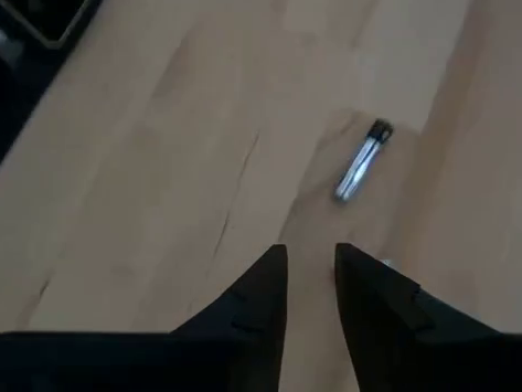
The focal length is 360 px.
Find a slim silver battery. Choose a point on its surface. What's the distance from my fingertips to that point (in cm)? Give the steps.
Where the fingertips would meet: at (307, 257), depth ~ 10.9 cm
Slim silver battery: at (381, 131), depth ~ 16.9 cm
Ahead = object depth - fingertip depth = 16.9 - 10.9 = 6.0 cm
Right of the fingertips ~ 4.1 cm
Down from the fingertips ~ -4.9 cm
Straight-line distance = sqrt(ahead**2 + right**2 + down**2) = sqrt(6.0**2 + 4.1**2 + (-4.9)**2) = 8.8 cm
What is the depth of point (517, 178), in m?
0.168
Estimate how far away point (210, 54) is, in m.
0.193
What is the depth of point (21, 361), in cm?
3.6
